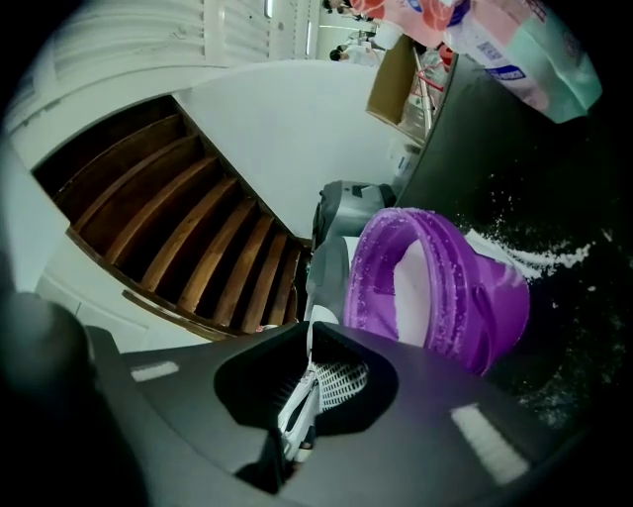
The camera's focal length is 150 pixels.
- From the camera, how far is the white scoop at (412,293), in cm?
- around 17 centimetres
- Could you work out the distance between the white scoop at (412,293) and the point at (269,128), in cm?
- around 135 centimetres
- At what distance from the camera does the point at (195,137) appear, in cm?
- around 88 centimetres
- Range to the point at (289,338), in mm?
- around 81 millimetres
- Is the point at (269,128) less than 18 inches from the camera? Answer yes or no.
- no
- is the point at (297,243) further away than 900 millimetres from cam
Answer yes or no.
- yes
